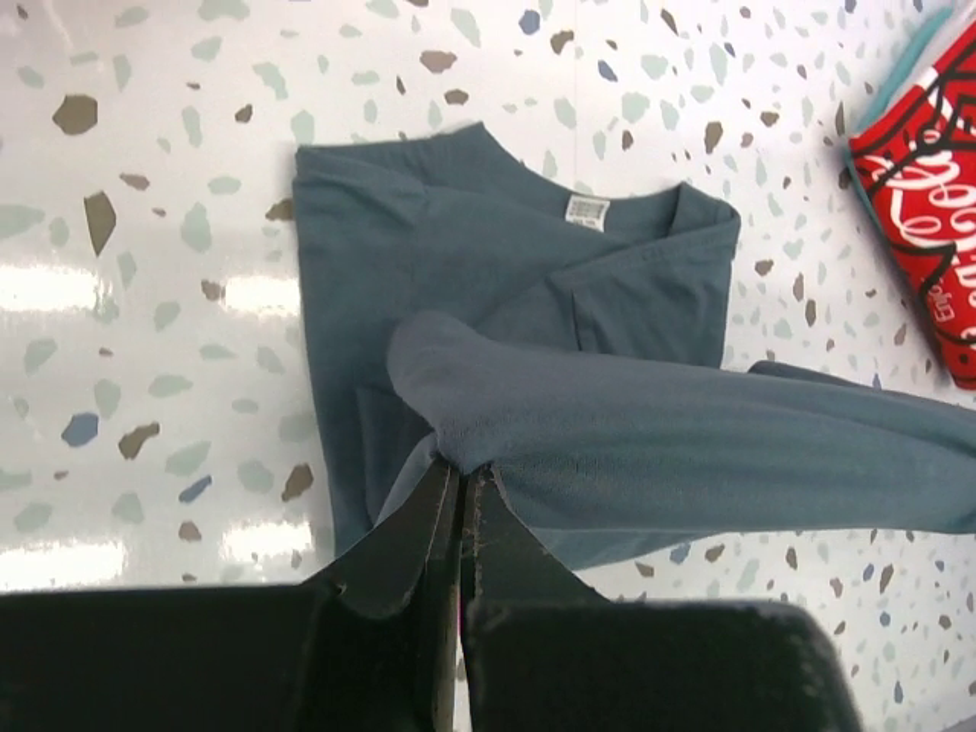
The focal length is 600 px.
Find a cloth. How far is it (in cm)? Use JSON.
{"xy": [443, 224], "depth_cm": 31.7}
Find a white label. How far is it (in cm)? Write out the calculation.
Location: (587, 212)
Edge pixels: (568, 207), (604, 215)
Apparent size = √((604 - 568)² + (215 - 207)²) = 37 px
Physical size ≈ 2.3 cm
Distance from the camera = focal length · physical size / apparent size = 600 · 2.3 / 37 = 37.3 cm
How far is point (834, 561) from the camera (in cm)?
47.5
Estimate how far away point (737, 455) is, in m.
0.176
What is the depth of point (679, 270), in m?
0.356
